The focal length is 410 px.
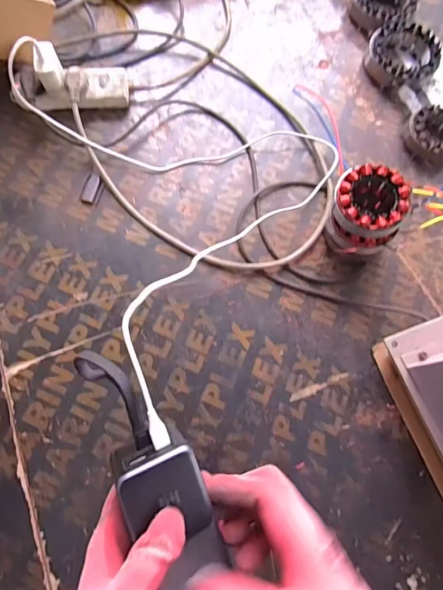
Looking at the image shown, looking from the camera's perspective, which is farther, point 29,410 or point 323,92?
point 323,92

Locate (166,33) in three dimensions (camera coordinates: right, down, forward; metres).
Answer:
(-0.095, -0.445, 0.655)

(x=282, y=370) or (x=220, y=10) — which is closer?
(x=282, y=370)

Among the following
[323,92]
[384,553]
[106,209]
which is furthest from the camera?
[323,92]

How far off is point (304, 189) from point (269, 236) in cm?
9.5

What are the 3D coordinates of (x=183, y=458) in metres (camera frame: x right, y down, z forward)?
(-0.026, 0.108, 0.280)

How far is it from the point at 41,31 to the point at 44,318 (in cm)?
42.5

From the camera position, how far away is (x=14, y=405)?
1.629 ft

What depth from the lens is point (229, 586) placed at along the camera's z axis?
254mm

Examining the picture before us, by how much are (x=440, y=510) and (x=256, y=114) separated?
594 mm

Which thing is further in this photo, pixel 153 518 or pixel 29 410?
pixel 29 410

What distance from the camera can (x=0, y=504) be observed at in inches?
18.60

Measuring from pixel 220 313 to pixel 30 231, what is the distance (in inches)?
11.34

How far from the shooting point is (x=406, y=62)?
2.273 feet

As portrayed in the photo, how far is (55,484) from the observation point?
47.8cm

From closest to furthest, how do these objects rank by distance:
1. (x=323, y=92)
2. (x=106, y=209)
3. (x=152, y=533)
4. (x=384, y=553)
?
(x=152, y=533)
(x=384, y=553)
(x=106, y=209)
(x=323, y=92)

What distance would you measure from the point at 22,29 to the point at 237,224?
41.6 cm

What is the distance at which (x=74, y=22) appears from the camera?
0.64 meters

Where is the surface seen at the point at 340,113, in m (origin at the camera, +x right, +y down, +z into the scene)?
(0.194, -0.298, 0.651)

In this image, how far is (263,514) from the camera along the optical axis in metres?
0.28

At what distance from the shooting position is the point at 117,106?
0.60 m

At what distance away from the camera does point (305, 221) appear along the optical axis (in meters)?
0.60

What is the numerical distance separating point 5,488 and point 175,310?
0.28m
